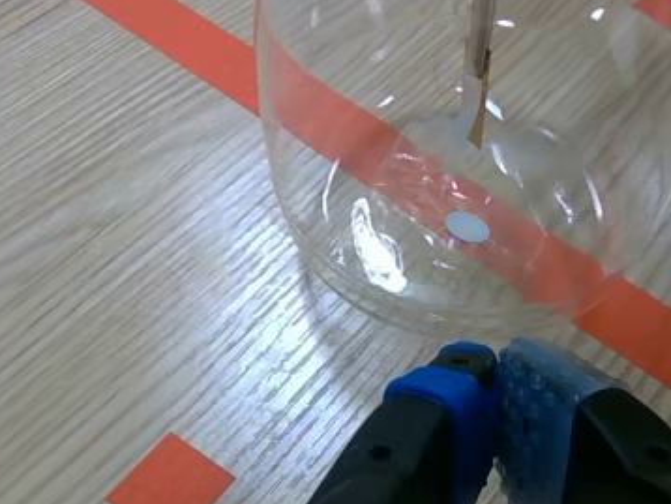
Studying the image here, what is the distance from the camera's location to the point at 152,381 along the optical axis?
6.98 inches

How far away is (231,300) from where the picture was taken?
0.619 feet

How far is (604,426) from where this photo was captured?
8.8 centimetres

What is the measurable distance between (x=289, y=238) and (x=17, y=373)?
0.072 meters

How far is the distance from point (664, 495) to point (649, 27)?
0.664ft

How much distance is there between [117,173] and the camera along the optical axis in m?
0.217

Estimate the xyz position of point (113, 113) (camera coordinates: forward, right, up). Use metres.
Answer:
(0.231, -0.063, 0.039)

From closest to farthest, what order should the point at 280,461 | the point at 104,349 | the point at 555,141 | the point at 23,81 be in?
1. the point at 280,461
2. the point at 104,349
3. the point at 555,141
4. the point at 23,81

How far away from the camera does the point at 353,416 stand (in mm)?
167

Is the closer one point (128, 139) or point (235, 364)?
point (235, 364)

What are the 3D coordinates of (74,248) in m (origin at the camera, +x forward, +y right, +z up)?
(0.203, -0.067, 0.000)

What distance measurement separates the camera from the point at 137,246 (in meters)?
0.201

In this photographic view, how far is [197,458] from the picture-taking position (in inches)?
6.49

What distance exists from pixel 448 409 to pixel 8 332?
5.08 inches

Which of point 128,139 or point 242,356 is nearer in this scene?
point 242,356

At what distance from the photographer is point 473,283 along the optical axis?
18.0cm

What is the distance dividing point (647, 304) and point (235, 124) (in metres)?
0.126
